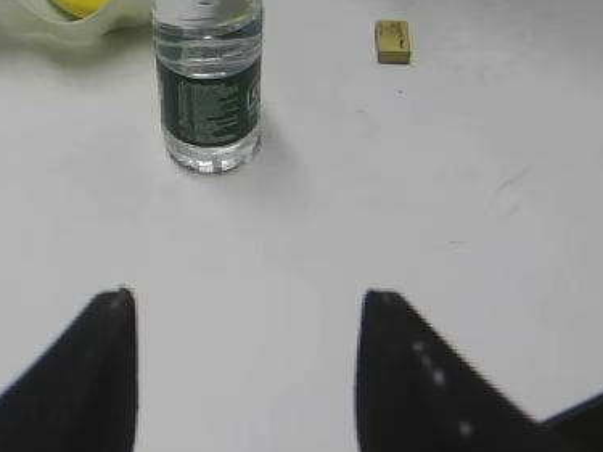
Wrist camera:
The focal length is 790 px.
Query: What's the range from the camera to the surface at (x=322, y=5)? Answer in millimeters.
Result: Around 555 mm.
Query: Where along the depth axis is the surface at (x=66, y=89), counting from the camera? Answer in millimeters.
Result: Around 489 mm.
Query: The surface at (x=322, y=5) and the surface at (x=60, y=97): distance? Answer in millimeters.
Result: Around 198 mm.
Query: Find the depth of the surface at (x=18, y=7). Answer in millimeters.
Result: Around 466 mm.
Query: Camera distance of the surface at (x=95, y=12)? Answer in millimeters.
Result: Around 464 mm.
Query: Can you tell how far the surface at (x=209, y=217) is from the camera? Answer in millimeters.
Result: Around 435 mm.
